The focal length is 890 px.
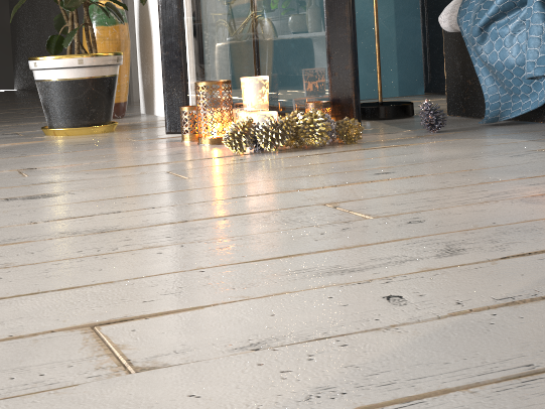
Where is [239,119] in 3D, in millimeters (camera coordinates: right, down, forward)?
(-94, -242, 2548)

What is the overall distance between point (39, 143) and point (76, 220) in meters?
1.55

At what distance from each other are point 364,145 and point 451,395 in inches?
67.7

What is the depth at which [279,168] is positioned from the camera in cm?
204

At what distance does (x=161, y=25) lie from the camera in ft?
9.40

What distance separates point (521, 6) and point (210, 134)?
988 mm

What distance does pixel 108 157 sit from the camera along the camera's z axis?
244 centimetres

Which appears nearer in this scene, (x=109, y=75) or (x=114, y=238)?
(x=114, y=238)

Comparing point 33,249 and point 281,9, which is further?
point 281,9

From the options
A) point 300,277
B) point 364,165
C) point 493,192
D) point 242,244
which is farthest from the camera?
point 364,165

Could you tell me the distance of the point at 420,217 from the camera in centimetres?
142

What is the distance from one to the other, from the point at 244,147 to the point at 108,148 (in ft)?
1.81

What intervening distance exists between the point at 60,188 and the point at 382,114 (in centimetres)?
154

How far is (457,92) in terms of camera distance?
10.1 ft

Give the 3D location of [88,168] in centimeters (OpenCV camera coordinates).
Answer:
(-46, -9, 221)

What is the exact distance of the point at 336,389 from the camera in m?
0.74

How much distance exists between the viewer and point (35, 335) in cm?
90

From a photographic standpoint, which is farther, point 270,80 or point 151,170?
point 270,80

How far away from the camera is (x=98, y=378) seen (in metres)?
0.79

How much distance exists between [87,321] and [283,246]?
38cm

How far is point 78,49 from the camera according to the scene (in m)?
3.24

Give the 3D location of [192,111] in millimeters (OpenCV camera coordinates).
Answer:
(-259, -302, 2895)

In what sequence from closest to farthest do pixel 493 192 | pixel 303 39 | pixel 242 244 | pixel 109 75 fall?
pixel 242 244 → pixel 493 192 → pixel 303 39 → pixel 109 75
